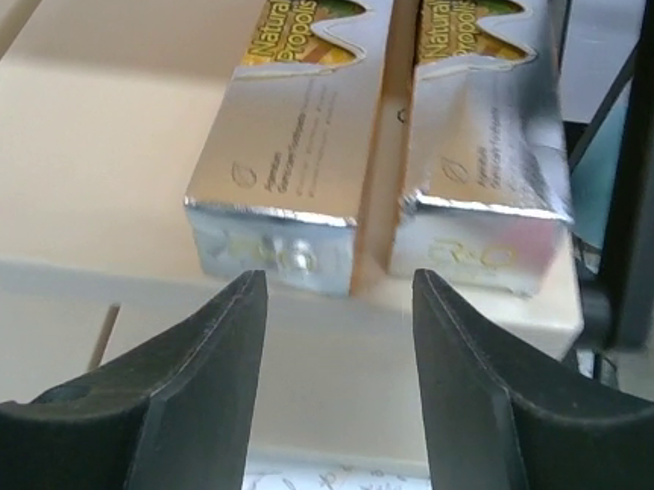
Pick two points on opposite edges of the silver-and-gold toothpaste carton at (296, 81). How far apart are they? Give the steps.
True size ≈ 4.7 cm
Edges: (235, 72), (380, 94)
Size in pixels = sqrt((380 - 235)^2 + (94 - 72)^2) = 147 px
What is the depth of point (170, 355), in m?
0.091
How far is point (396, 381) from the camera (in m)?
0.381
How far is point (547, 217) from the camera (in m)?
0.159
